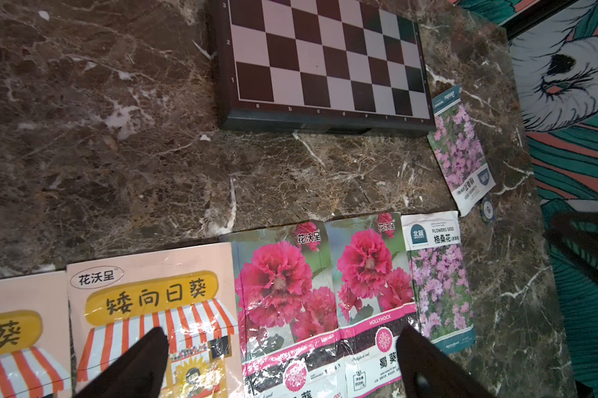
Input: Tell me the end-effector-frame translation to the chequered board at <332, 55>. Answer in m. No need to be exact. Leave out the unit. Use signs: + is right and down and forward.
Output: (0.05, -0.11, 0.23)
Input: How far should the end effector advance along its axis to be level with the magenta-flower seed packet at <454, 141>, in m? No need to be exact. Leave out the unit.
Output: 0.30
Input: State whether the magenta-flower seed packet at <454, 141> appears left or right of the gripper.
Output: right
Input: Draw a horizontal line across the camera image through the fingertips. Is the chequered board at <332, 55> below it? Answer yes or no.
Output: No.
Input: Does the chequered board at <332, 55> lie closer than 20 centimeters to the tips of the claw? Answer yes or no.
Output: No.
